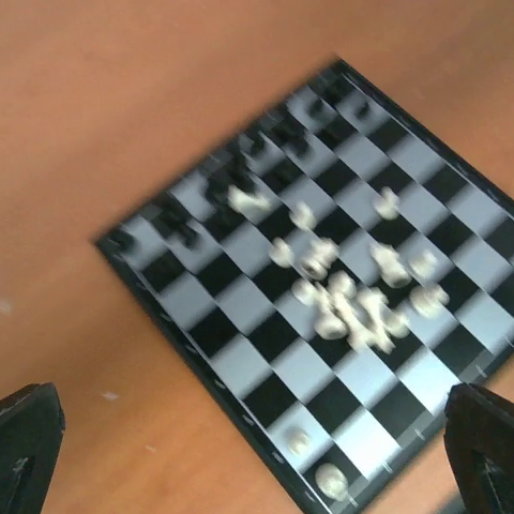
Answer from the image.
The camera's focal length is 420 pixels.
Robot self-check: advance 100 mm in gripper direction; still short of the board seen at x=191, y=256?
=> yes
How much more must the gripper move forward for its fingers to be level with the white pawn seen at x=386, y=203? A rough figure will do. Tell me briefly.
=> That'd be 251 mm.
Sideways distance, fingertips to the white pawn seen at x=386, y=203? A rough figure will do. Reply in plain English.
=> Roughly 107 mm to the right for the white pawn seen at x=386, y=203.
